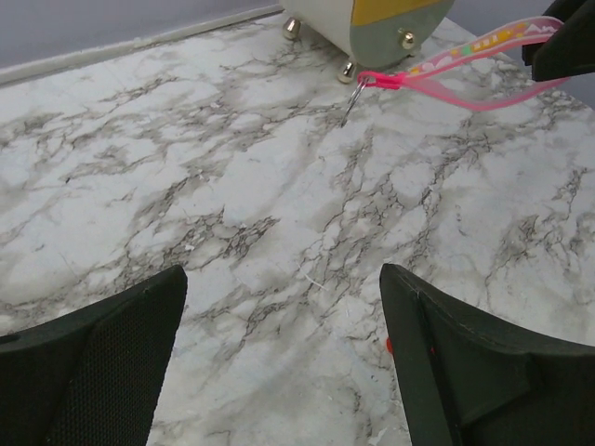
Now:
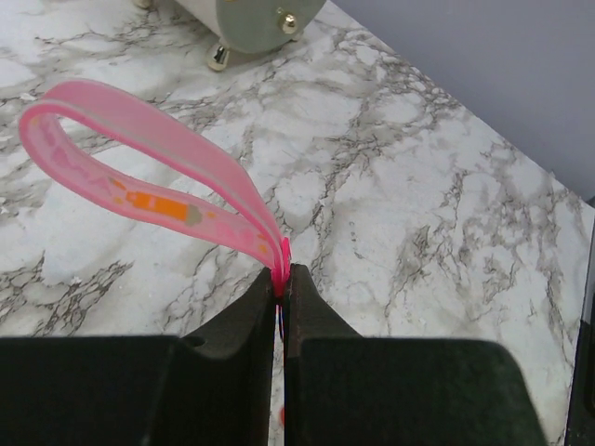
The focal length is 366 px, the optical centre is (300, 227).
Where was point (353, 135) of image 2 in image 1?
[464, 134]
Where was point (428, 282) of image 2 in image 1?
[532, 263]
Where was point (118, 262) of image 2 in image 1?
[270, 217]
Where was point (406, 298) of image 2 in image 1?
[508, 274]
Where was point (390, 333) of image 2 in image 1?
[488, 299]
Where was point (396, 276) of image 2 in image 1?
[499, 254]
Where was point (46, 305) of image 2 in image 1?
[225, 238]
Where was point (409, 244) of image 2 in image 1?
[514, 229]
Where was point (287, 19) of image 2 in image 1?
[407, 36]
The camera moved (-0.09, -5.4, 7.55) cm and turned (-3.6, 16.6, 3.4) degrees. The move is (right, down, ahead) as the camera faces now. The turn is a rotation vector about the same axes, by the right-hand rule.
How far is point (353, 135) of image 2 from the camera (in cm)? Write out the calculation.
Same point in image 1: (464, 134)
Lens distortion: small
Corrected for the turn = (464, 134) rotated by (3.6, -16.6, -3.4) degrees = (344, 111)
Disparity in y = 111 − 135 = -24 px
Pixels from centre = 111 − 227 = -116 px
Depth = (focal length × move down − pixels from centre × move ahead) / disparity = (366 × (-5.4) − (-116) × 7.55) / (-24) = (-1976.4 − (-875.8)) / (-24) = -1100.6 / (-24) = 45.9 cm
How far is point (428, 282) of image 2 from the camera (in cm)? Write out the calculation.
Same point in image 1: (532, 263)
Lens distortion: small
Corrected for the turn = (532, 263) rotated by (3.6, -16.6, -3.4) degrees = (404, 228)
Disparity in y = 228 − 282 = -54 px
Pixels from centre = 228 − 227 = 1 px
Depth = (focal length × move down − pixels from centre × move ahead) / disparity = (366 × (-5.4) − 1 × 7.55) / (-54) = (-1976.4 − 7.55) / (-54) = -1983.95 / (-54) = 36.7 cm
